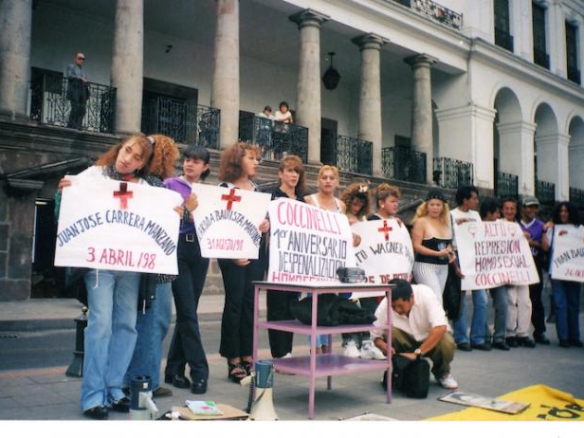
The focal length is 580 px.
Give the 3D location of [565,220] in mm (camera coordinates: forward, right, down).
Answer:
(7442, 3512, 18)

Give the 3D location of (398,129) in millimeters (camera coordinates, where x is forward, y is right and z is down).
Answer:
(24987, 4586, -3852)

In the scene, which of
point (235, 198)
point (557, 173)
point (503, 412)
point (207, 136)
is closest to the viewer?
point (503, 412)

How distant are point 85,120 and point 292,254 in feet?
34.1

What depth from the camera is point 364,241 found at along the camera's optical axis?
563cm

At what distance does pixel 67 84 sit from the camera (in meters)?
12.6

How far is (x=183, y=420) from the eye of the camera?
3.30 m

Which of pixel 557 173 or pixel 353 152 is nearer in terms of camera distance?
pixel 353 152

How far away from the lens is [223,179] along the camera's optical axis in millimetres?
4830

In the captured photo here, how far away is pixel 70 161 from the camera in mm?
11441

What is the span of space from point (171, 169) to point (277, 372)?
2187 mm

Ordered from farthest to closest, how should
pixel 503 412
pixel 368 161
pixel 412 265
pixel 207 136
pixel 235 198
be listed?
pixel 368 161, pixel 207 136, pixel 412 265, pixel 235 198, pixel 503 412

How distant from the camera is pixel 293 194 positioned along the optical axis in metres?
5.14

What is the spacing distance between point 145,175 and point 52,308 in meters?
6.93

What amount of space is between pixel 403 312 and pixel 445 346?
47cm

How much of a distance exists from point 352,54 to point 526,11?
8.00 m

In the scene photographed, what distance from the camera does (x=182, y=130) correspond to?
14.6 m

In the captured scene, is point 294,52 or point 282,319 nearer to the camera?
point 282,319

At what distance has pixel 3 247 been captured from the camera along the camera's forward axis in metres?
10.8

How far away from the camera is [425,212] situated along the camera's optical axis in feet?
21.2

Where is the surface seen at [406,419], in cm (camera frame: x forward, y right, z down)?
(381, 75, 131)

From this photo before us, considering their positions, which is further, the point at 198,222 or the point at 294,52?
the point at 294,52

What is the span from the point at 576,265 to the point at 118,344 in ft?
19.3
